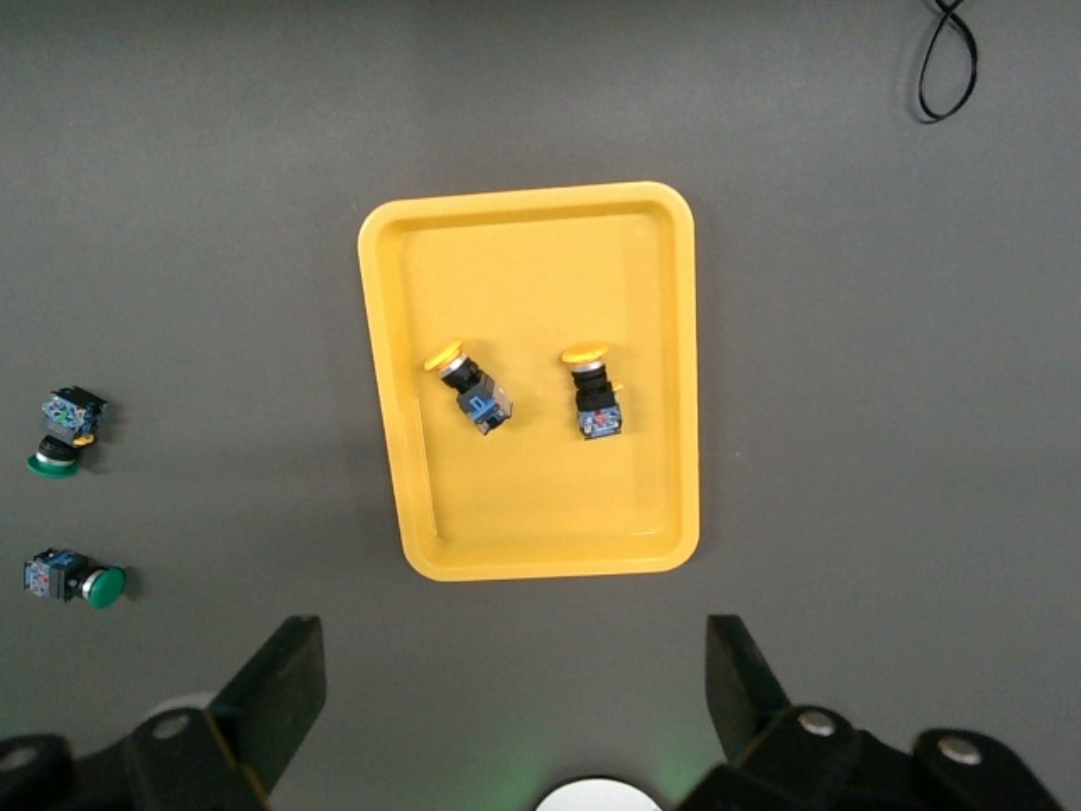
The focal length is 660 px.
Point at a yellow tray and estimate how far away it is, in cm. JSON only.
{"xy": [524, 274], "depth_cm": 54.6}
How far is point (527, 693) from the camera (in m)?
0.664
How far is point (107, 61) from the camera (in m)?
0.518
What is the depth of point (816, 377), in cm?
55.9
